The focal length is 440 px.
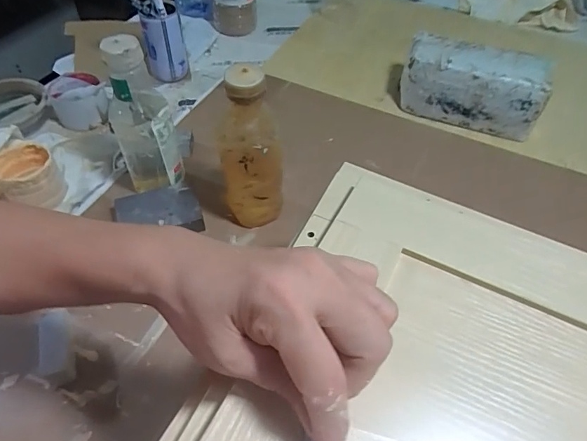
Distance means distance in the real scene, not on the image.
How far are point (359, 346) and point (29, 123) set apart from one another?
0.693 m

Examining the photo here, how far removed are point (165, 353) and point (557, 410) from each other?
1.162ft

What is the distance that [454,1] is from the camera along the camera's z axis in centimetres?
104.3

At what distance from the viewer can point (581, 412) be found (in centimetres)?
22.9

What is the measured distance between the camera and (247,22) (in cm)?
88.7

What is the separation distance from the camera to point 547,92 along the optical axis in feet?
2.077

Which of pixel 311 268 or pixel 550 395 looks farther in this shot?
pixel 550 395

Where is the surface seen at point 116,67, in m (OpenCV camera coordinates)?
(-0.185, -0.159, 0.453)

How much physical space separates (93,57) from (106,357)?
0.633 m

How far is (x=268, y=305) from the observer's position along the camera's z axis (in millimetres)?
181

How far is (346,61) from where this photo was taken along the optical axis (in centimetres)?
89.7

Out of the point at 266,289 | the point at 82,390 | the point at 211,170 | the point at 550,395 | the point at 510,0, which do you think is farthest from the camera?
the point at 510,0

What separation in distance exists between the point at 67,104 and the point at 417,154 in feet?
1.805

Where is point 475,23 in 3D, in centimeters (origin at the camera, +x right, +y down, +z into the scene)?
(40.6, -43.8, 96.3)

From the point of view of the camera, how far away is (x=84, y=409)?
41.8 cm

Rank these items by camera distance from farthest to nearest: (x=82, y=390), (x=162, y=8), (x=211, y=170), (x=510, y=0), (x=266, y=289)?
(x=510, y=0) > (x=162, y=8) > (x=211, y=170) > (x=82, y=390) > (x=266, y=289)

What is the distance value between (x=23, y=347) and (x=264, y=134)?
1.082 ft

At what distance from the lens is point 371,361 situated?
195 mm

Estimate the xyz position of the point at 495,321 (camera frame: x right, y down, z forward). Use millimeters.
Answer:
(120, 60, 259)

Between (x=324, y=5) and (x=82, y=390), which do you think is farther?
(x=324, y=5)

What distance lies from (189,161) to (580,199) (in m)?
0.578

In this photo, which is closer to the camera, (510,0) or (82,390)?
(82,390)

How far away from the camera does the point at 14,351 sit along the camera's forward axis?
0.448 m
